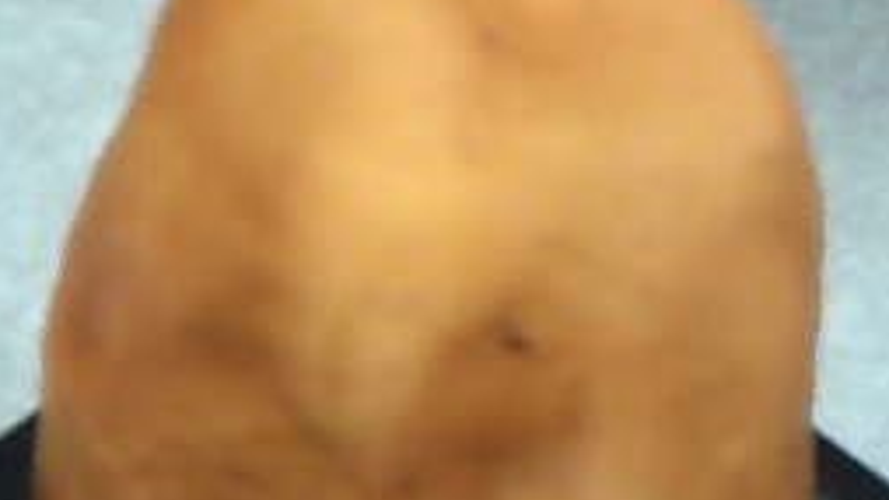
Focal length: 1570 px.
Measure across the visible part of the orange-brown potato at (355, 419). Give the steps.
Actual size ~ 4.9 cm
Opposite edges: (46, 409), (808, 434)
Size in the image = sqrt((808 - 46)**2 + (434 - 409)**2) = 762 px
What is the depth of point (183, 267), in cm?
9.2
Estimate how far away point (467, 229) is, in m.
0.09
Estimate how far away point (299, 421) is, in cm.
8.8
